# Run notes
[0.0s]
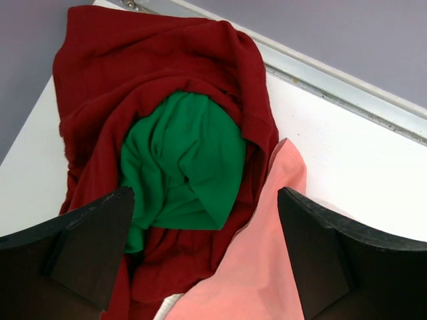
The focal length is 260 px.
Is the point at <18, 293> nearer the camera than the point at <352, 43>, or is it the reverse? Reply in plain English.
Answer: The point at <18, 293> sits closer.
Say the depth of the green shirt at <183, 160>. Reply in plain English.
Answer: The green shirt at <183, 160> sits about 7.6 inches away.
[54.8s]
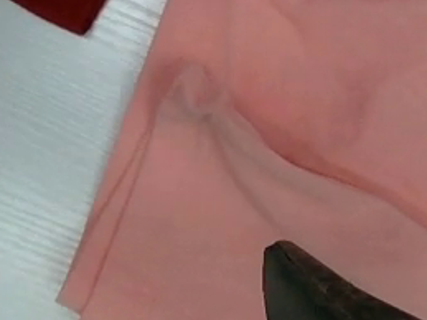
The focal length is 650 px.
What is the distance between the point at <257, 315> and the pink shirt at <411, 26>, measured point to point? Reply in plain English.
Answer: approx 5.1 inches
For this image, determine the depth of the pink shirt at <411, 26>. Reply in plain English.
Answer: 10.1 inches or so.
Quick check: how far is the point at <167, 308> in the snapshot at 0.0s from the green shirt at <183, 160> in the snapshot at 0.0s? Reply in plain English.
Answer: It's about 7.2 inches.
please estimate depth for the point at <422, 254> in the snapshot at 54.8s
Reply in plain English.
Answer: The point at <422, 254> in the snapshot at 54.8s sits about 10.2 inches away.
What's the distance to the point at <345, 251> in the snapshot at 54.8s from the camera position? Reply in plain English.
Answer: Approximately 10.2 inches.
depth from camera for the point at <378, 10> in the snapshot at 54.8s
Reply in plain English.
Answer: Approximately 10.1 inches.
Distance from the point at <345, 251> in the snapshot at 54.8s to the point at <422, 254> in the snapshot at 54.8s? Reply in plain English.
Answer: Around 1.2 inches.
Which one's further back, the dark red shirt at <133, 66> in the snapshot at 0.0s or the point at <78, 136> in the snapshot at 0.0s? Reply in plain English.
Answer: The dark red shirt at <133, 66> in the snapshot at 0.0s, it's more distant.
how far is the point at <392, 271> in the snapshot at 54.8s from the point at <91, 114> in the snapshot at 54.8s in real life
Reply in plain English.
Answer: About 5.4 inches, straight-line.
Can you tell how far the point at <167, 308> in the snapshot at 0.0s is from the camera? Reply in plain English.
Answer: 11.0 inches, roughly.
